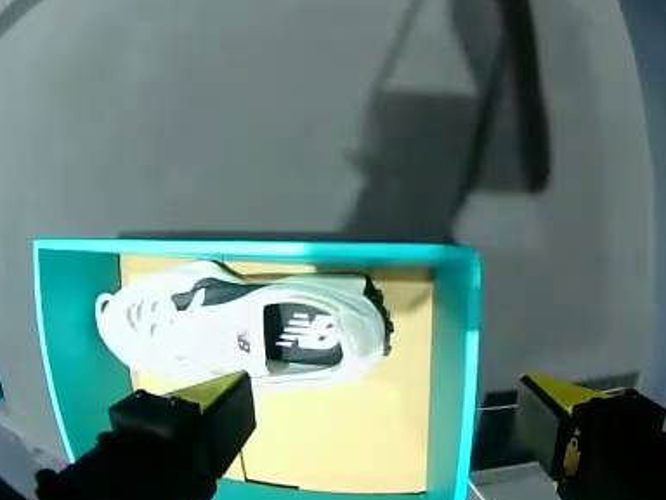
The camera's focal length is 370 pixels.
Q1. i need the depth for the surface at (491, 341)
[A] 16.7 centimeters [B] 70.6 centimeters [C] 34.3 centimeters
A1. C

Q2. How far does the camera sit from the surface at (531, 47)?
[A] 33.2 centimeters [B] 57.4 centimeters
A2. A

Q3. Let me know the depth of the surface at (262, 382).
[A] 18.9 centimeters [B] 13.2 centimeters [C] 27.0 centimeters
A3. C

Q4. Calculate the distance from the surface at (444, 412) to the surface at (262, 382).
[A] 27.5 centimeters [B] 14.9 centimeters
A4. B

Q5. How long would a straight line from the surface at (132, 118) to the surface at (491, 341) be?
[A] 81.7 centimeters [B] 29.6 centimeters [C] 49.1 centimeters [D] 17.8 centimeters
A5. C

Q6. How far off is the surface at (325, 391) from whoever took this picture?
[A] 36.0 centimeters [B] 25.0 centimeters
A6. A

